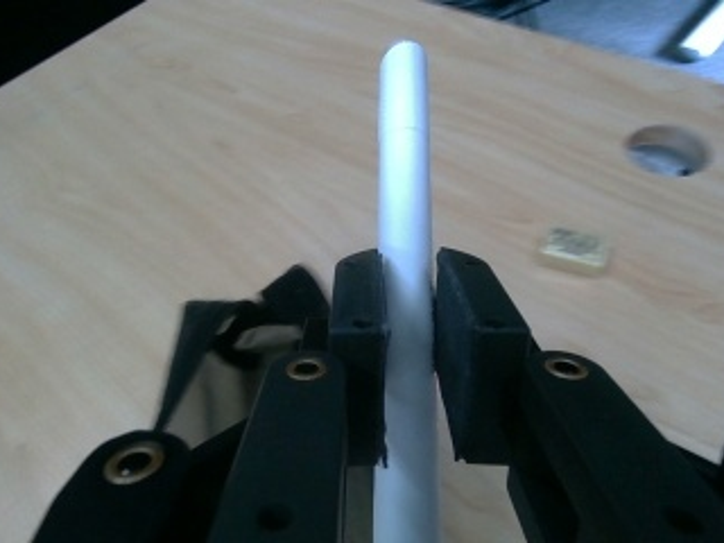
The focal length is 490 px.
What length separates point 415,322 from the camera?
0.094 m

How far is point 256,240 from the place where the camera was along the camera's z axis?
32.6 cm

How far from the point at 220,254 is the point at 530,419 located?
0.924ft

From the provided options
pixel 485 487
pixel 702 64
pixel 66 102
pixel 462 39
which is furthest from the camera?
pixel 702 64

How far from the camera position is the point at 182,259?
325 mm

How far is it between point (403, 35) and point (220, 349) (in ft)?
1.104

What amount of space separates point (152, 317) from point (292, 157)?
15.4 centimetres

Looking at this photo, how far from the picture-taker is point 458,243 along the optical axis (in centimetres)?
30.3

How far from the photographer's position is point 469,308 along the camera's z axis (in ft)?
0.255

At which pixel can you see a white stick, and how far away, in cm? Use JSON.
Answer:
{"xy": [408, 204], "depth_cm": 10.0}

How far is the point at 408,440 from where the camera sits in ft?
0.282

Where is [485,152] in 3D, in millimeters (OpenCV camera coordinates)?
(86, -83, 344)

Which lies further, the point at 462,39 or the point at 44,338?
the point at 462,39

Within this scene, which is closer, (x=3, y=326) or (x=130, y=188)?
(x=3, y=326)

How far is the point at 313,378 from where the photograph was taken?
70 mm

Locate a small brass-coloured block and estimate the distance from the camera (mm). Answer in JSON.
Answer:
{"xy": [573, 252], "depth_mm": 274}

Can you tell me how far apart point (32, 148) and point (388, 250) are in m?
0.444

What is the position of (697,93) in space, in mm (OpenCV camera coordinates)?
(240, -127, 351)

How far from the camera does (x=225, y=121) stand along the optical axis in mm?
406
